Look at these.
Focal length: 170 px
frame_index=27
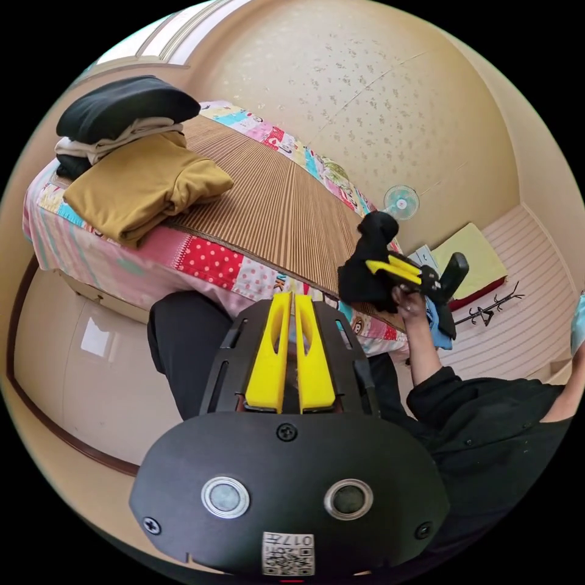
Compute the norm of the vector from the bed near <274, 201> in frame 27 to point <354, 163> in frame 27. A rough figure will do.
64 inches
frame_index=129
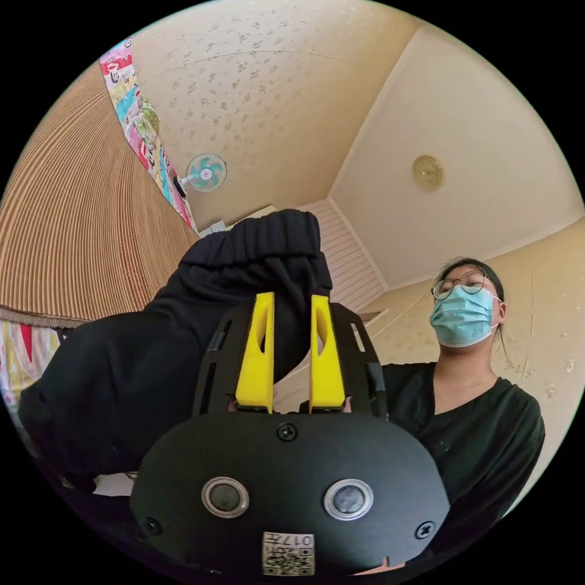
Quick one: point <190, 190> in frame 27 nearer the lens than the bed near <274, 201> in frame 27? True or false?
true
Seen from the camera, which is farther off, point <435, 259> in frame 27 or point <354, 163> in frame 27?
point <435, 259> in frame 27
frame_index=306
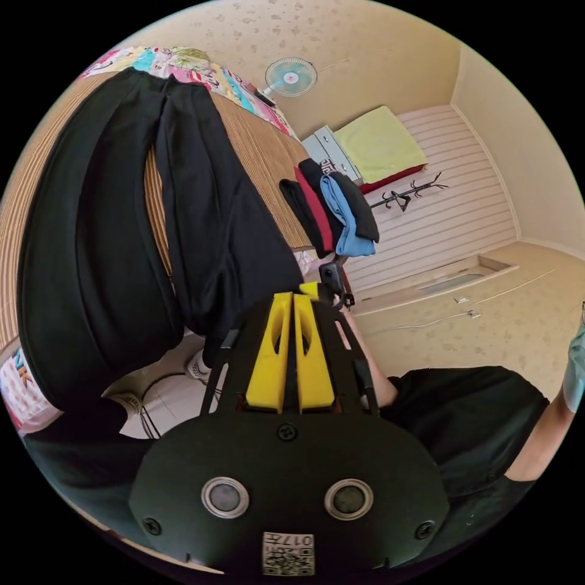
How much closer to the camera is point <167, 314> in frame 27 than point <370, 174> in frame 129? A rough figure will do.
73 inches
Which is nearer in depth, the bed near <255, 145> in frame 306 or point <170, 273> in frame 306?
point <170, 273> in frame 306
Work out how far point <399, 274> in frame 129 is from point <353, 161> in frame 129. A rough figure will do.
86 inches
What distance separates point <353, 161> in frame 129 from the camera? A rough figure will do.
91 inches
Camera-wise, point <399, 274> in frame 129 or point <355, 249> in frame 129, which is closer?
point <399, 274> in frame 129
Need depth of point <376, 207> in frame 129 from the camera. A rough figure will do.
99 inches
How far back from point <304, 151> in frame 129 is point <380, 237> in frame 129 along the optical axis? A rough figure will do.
35 inches
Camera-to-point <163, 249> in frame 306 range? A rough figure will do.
8 inches
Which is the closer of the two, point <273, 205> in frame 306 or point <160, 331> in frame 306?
point <160, 331> in frame 306
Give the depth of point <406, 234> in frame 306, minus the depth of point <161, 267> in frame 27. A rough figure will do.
75 inches
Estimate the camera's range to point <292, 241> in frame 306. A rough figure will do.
22 inches
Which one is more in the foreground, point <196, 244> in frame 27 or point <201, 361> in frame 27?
point <201, 361> in frame 27
